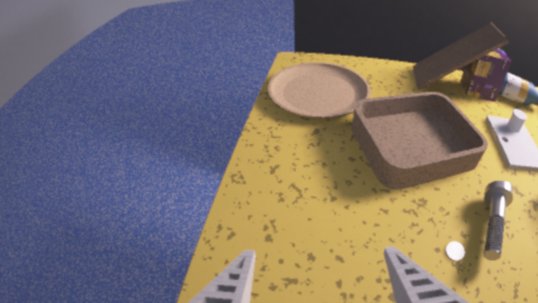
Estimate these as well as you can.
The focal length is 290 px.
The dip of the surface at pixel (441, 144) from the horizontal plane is 0°.
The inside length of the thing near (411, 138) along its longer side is 0.15 m.
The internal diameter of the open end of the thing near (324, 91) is 0.16 m.
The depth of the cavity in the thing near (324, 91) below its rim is 0.01 m.
